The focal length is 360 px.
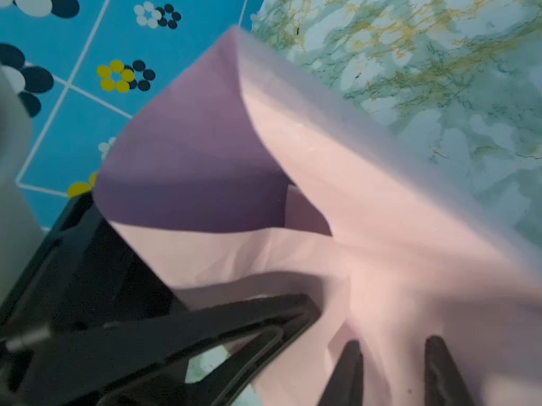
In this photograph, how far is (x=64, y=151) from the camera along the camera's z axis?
649mm

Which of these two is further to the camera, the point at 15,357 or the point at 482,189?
the point at 482,189

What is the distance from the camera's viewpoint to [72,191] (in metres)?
0.671

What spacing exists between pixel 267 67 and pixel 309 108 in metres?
0.013

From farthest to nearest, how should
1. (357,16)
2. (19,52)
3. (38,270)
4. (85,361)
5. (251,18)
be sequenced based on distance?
(251,18), (19,52), (357,16), (38,270), (85,361)

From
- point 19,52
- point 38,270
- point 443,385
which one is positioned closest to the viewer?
point 443,385

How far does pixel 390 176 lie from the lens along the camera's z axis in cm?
7.5

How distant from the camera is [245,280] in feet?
0.473

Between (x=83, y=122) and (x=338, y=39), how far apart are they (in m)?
0.425

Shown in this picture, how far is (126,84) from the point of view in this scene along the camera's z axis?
25.73 inches

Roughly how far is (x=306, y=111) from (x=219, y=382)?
11.3cm

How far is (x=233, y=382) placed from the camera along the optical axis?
0.495ft

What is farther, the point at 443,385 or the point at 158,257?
the point at 158,257

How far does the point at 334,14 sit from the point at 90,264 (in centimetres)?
38.1

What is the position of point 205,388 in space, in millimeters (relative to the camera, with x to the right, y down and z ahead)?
(-21, 64, 158)

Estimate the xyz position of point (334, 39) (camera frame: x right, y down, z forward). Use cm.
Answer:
(7.4, -18.4, 40.7)

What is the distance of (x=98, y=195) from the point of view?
0.438 feet

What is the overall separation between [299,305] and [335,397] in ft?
0.186

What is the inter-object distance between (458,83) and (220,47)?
231mm

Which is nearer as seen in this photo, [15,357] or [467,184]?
[15,357]

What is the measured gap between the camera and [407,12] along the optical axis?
31.5 cm

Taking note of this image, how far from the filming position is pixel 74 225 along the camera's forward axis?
0.622 feet

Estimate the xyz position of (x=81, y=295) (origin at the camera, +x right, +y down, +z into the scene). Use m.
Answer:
(-0.061, 0.029, 0.158)
